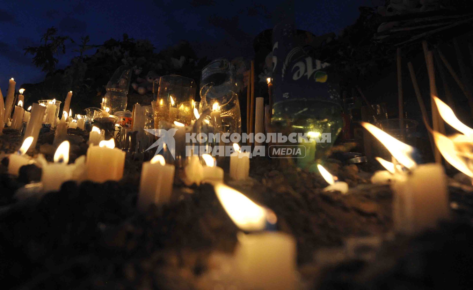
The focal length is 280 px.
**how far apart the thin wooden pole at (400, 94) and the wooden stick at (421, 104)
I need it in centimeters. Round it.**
Best guess: 4 centimeters.

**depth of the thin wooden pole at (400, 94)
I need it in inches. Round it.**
Looks like 15 inches.

